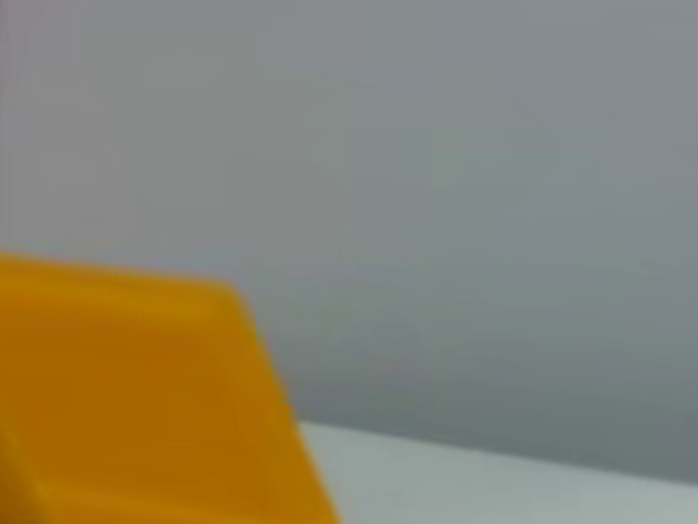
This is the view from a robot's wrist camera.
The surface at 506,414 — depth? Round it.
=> Approximately 82 centimeters.
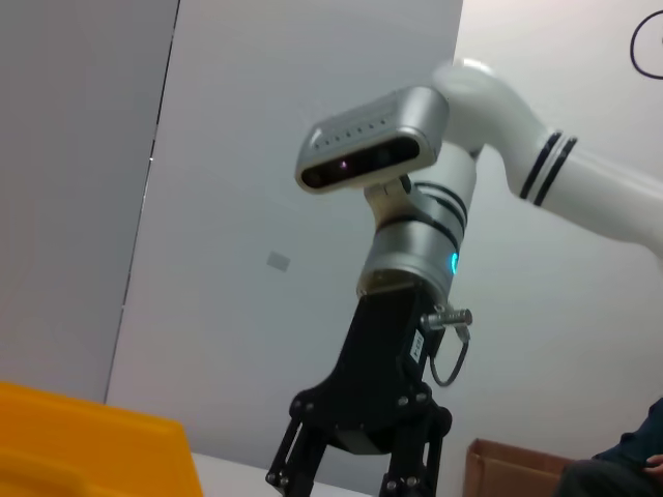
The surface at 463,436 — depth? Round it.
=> Approximately 247 centimeters.
